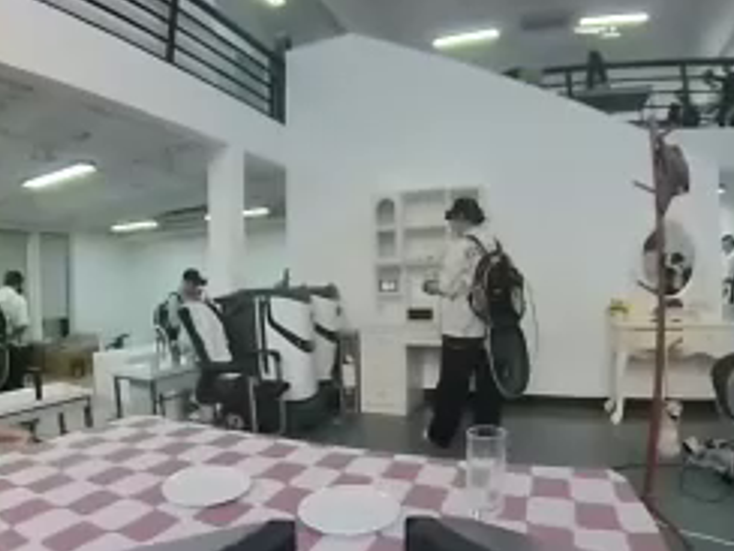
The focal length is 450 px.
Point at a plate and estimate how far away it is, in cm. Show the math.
Location: (341, 510)
Opposite edges: (299, 510), (398, 510)
Size in the image = 398 - 299 = 99 px
Actual size: about 15.1 cm
Depth = focal length * actual size / size in the image = 450 * 15.1 / 99 = 68.6 cm
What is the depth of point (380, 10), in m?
6.873
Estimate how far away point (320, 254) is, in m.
4.409
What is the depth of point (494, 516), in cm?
61.7
